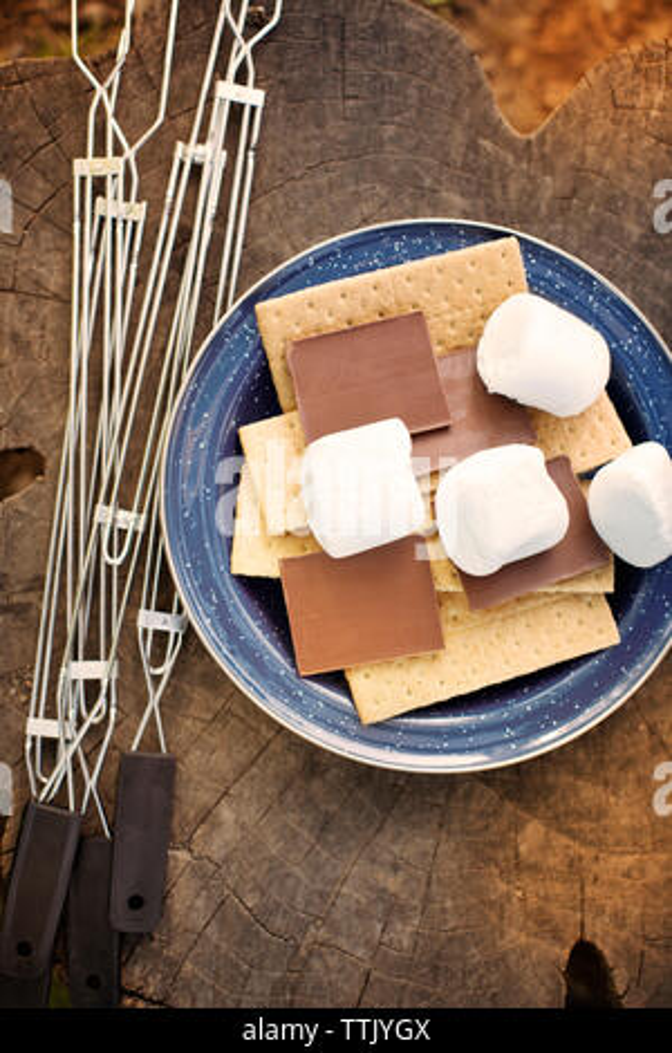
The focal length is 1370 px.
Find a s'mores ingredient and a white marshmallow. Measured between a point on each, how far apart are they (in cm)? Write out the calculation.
S'mores ingredient: pixel (361, 608), depth ≈ 60.1 cm
White marshmallow: pixel (361, 489), depth ≈ 57.5 cm
Gap in the image plane ≈ 5.1 cm
Depth gap = 60.1 - 57.5 = 2.6 cm
Total distance = √(gap in the image plane² + depth gap²) = √(5.1² + 2.6²) = 5.7 cm
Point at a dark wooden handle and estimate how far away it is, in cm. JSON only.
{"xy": [142, 841], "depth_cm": 62.5}
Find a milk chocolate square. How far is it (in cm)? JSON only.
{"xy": [368, 377], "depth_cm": 59.6}
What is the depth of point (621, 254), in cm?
64.2
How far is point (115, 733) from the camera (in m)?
0.632
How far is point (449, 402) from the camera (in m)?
0.603
